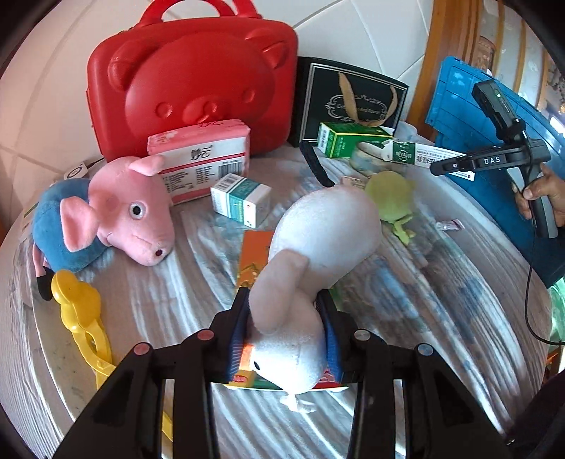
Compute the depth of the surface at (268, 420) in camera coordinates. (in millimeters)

It's about 114mm away.

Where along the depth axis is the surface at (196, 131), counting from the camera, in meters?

Around 0.207m.

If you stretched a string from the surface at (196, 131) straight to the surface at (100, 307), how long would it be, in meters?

~0.210m

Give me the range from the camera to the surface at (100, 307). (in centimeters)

I'd say 14.6cm.

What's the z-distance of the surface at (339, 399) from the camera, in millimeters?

That's 127mm.

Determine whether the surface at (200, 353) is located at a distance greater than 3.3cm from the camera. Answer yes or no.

Yes

